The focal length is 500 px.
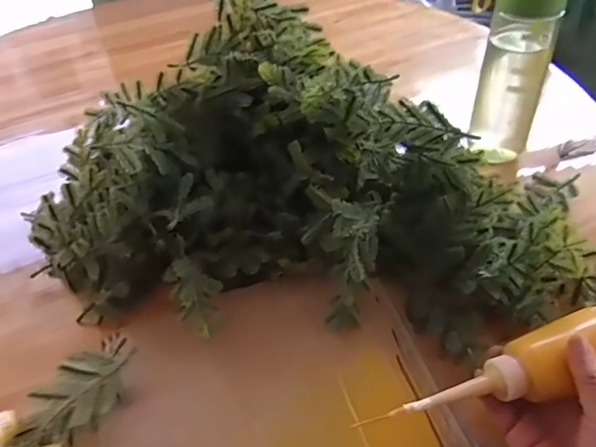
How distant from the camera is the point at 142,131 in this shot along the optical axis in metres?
0.459

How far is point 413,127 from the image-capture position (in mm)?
476

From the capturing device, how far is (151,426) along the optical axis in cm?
39.5

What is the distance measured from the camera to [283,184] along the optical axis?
19.45 inches

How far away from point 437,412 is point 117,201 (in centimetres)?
32.7

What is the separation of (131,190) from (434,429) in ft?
1.089

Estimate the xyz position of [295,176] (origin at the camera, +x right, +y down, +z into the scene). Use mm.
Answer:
(-2, -46, 484)

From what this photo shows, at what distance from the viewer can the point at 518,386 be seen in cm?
34.0

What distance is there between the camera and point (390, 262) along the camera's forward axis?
0.478 metres

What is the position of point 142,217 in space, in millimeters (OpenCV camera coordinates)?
(-145, -5, 464)

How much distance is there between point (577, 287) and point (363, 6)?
0.776 metres

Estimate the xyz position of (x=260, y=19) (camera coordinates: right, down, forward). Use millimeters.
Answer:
(-40, -215, 529)

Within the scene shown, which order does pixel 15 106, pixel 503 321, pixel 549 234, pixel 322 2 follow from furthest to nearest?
pixel 322 2
pixel 15 106
pixel 503 321
pixel 549 234

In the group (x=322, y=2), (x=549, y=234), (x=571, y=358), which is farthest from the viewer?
(x=322, y=2)

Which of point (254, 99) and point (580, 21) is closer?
point (254, 99)

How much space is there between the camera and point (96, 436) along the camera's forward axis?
1.312 ft

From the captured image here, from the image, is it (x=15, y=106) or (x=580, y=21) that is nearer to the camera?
(x=15, y=106)

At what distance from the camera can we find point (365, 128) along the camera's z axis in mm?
468

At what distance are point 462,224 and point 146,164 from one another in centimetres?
29.4

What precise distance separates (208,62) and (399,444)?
1.329ft

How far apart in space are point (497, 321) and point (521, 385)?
105 millimetres

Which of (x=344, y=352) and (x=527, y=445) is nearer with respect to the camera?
(x=527, y=445)

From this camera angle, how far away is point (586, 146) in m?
0.634
